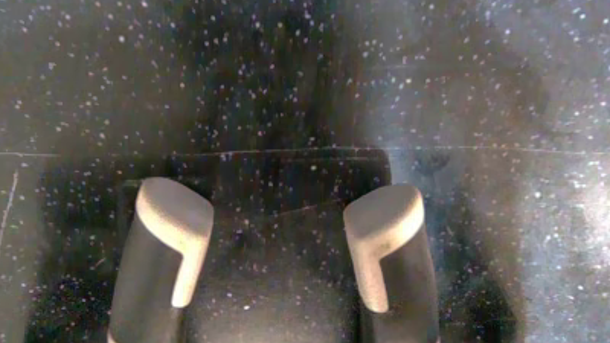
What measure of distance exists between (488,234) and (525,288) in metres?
0.015

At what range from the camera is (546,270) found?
9.7 cm

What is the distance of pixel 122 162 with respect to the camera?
82 mm

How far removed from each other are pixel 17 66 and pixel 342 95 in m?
0.052

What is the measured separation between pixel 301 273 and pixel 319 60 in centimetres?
3.8

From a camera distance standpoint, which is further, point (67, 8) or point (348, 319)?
point (348, 319)

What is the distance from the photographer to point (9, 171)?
80 mm

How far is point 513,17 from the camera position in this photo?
8.4cm

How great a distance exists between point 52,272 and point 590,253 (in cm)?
10.1

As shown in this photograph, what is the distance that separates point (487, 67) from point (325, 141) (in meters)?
0.029

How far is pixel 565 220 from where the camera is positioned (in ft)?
0.311

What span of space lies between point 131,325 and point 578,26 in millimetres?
87

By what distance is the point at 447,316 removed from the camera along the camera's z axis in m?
0.097

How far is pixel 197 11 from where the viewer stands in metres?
0.077

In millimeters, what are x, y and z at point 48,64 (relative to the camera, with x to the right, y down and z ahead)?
(-41, -17, 76)

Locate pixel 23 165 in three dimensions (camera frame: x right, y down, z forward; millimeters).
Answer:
(-47, -1, 80)

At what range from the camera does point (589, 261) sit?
0.098m

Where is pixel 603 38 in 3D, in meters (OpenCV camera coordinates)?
(0.049, -0.022, 0.086)

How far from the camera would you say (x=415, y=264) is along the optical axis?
0.255ft
